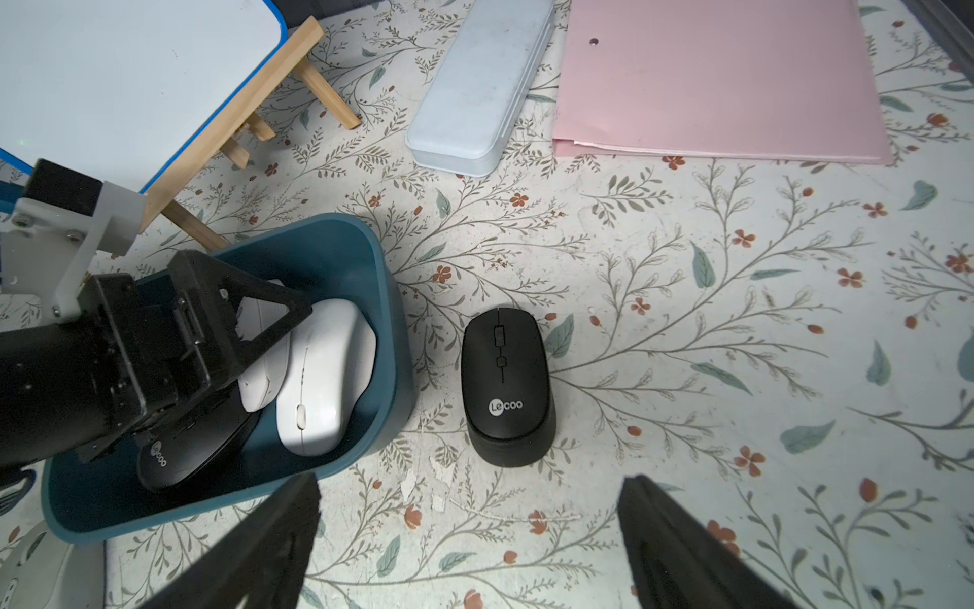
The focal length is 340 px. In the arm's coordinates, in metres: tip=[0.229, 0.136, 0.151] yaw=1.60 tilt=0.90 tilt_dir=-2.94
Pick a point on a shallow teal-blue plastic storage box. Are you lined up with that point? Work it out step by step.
Shallow teal-blue plastic storage box: pixel (322, 255)
Going straight down, the gripper lands at: (521, 476)
Error right in the picture ≈ -0.147 m
Error up in the picture ≈ 0.149 m
Picture right, in the arm's axes = (cos(yaw), sin(yaw)) = (cos(1.60), sin(1.60)) = (-0.029, 1.000)
Picture up, in the arm's axes = (-sin(yaw), cos(yaw)) = (-1.000, -0.029)
Move = error right · picture right + error up · picture up = -0.147 · (-0.029, 1.000) + 0.149 · (-1.000, -0.029) = (-0.145, -0.151) m
New position = tip + move = (0.229, 0.136) + (-0.145, -0.151) = (0.084, -0.015) m
Length of the move = √((-0.145)² + (-0.151)²) = 0.209 m
Lined up (within 0.02 m)? 0.209 ≥ 0.02, so no
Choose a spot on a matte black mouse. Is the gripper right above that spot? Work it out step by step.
Matte black mouse: pixel (187, 453)
Going straight down, the gripper lands at: (521, 476)
Error right in the picture ≈ -0.232 m
Error up in the picture ≈ 0.012 m
Picture right, in the arm's axes = (cos(yaw), sin(yaw)) = (cos(1.60), sin(1.60)) = (-0.029, 1.000)
Picture up, in the arm's axes = (-sin(yaw), cos(yaw)) = (-1.000, -0.029)
Move = error right · picture right + error up · picture up = -0.232 · (-0.029, 1.000) + 0.012 · (-1.000, -0.029) = (-0.005, -0.232) m
New position = tip + move = (0.229, 0.136) + (-0.005, -0.232) = (0.224, -0.096) m
Length of the move = √((-0.005)² + (-0.232)²) = 0.232 m
Lined up (within 0.02 m)? 0.232 ≥ 0.02, so no
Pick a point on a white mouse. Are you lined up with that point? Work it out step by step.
White mouse: pixel (333, 341)
Going straight down, the gripper lands at: (521, 476)
Error right in the picture ≈ -0.130 m
Error up in the picture ≈ 0.083 m
Picture right, in the arm's axes = (cos(yaw), sin(yaw)) = (cos(1.60), sin(1.60)) = (-0.029, 1.000)
Picture up, in the arm's axes = (-sin(yaw), cos(yaw)) = (-1.000, -0.029)
Move = error right · picture right + error up · picture up = -0.130 · (-0.029, 1.000) + 0.083 · (-1.000, -0.029) = (-0.079, -0.132) m
New position = tip + move = (0.229, 0.136) + (-0.079, -0.132) = (0.150, 0.004) m
Length of the move = √((-0.079)² + (-0.132)²) = 0.154 m
Lined up (within 0.02 m)? 0.154 ≥ 0.02, so no
